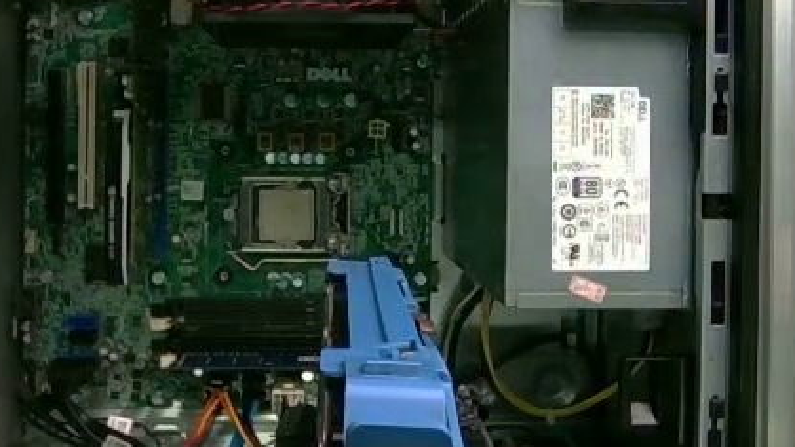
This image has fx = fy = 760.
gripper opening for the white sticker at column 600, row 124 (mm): 41
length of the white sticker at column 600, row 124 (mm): 76
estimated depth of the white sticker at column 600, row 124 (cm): 32
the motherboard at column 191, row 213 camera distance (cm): 45
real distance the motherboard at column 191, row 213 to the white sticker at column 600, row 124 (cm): 24
